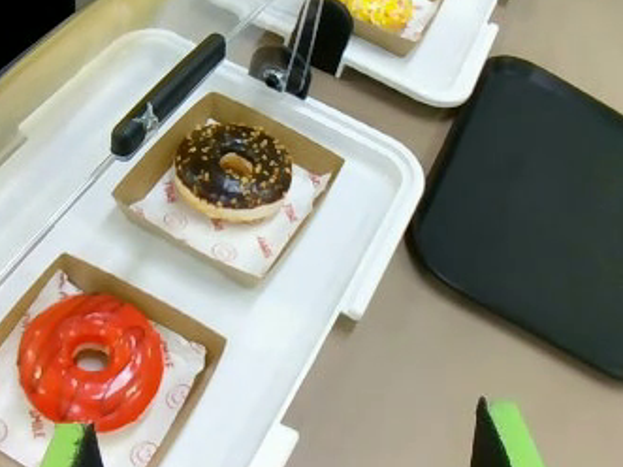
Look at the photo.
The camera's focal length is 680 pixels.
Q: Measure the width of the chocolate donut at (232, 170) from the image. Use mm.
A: The chocolate donut at (232, 170): about 89 mm.
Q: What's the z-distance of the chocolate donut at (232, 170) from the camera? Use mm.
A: It's about 524 mm away.
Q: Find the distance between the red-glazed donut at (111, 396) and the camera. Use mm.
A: Maybe 393 mm.
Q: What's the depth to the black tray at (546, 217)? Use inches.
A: It's roughly 23.2 in from the lens.
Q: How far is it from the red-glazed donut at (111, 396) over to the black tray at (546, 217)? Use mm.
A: 427 mm
